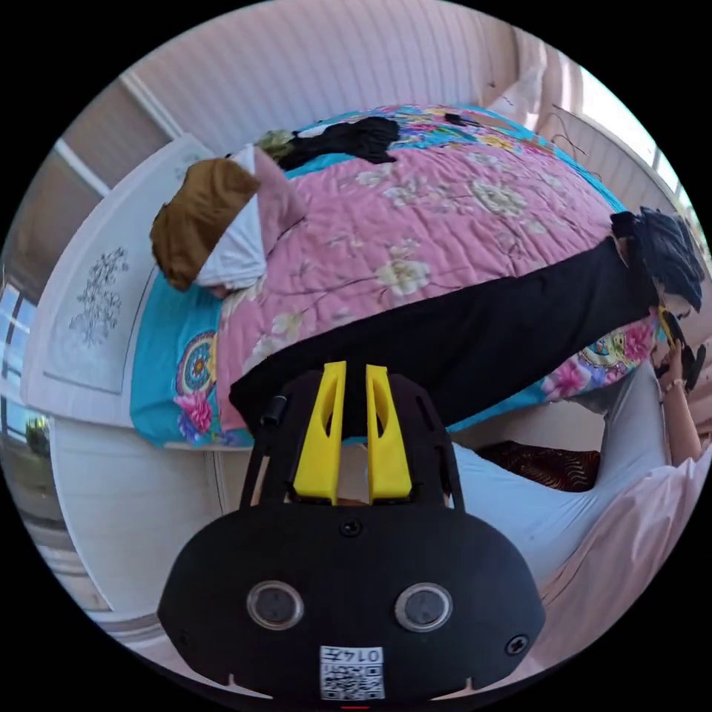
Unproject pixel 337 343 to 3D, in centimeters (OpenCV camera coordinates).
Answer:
(-3.5, -3.6, 35.8)

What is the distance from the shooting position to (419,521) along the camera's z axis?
47mm

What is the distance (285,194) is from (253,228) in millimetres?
126

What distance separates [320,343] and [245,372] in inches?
7.18

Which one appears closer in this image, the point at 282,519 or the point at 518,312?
the point at 282,519

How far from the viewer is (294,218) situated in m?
0.494

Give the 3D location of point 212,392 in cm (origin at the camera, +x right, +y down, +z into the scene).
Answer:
(-34.8, 6.9, 42.6)

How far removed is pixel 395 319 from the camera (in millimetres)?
356

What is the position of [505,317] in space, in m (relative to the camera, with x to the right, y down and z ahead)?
(0.266, -0.083, 0.317)

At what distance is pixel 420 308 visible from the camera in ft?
1.164

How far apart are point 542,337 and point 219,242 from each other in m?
0.722

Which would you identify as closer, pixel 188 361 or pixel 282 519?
pixel 282 519

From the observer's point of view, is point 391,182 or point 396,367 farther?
point 391,182

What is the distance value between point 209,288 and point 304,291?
11.26 inches

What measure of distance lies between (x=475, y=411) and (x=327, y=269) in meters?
0.414

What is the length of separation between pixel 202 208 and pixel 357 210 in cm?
39.2

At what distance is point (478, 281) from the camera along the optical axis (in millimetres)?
355

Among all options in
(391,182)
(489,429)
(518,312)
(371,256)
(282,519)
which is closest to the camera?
(282,519)

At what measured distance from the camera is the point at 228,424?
402 millimetres

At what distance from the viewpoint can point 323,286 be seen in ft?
1.363

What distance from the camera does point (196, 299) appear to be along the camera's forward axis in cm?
54.4

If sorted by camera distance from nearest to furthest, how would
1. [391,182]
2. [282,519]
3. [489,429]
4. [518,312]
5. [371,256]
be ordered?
[282,519] < [518,312] < [371,256] < [391,182] < [489,429]

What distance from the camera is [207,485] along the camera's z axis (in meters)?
0.927
